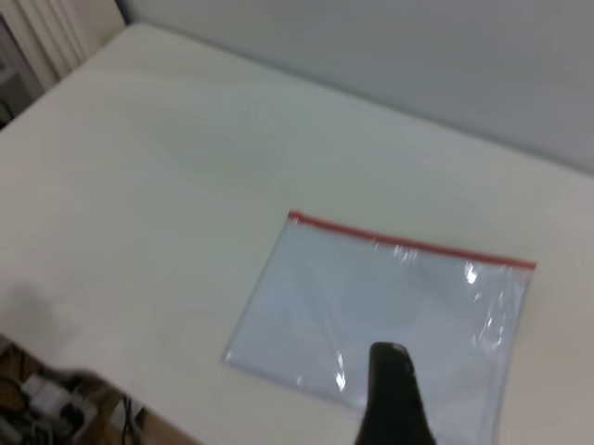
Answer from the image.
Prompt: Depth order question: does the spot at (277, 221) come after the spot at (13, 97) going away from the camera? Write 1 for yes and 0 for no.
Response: 0

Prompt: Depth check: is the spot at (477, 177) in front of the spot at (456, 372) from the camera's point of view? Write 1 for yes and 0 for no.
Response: 0

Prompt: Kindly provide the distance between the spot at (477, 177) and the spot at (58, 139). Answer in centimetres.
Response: 66.0 cm

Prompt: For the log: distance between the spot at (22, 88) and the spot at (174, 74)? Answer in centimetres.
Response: 30.4 cm

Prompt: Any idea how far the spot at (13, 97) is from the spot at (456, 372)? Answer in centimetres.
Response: 90.8 cm

